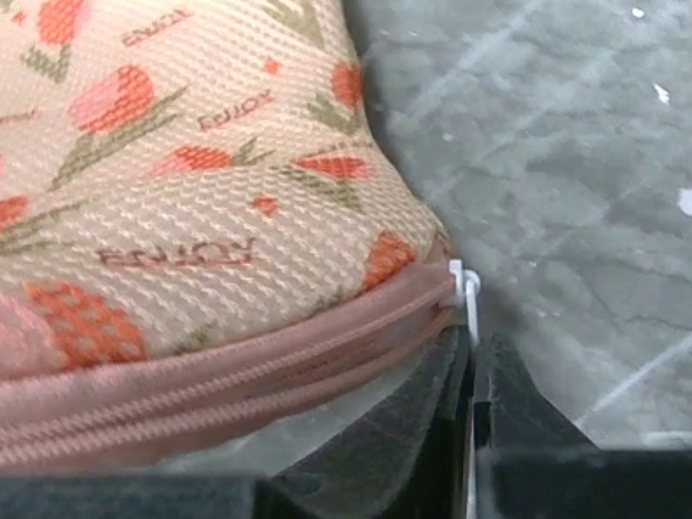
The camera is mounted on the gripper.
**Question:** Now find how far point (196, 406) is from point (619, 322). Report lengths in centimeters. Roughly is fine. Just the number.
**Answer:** 10

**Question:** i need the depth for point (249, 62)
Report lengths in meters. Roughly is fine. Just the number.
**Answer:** 0.23

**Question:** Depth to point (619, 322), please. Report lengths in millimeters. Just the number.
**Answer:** 180

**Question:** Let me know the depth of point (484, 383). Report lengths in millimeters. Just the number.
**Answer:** 110

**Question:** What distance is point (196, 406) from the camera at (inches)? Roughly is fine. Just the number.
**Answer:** 6

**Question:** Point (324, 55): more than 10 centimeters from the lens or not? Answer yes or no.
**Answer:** Yes

